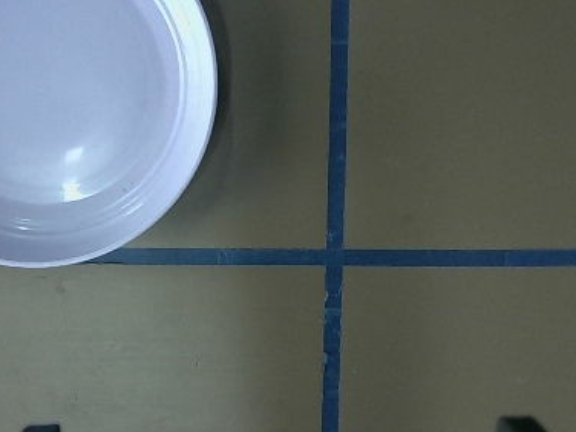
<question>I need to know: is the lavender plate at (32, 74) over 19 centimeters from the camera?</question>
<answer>yes</answer>
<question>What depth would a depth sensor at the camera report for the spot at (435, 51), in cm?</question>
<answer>40.2</answer>
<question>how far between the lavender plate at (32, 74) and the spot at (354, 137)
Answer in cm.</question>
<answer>18.5</answer>
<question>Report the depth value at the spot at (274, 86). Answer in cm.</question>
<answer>39.8</answer>
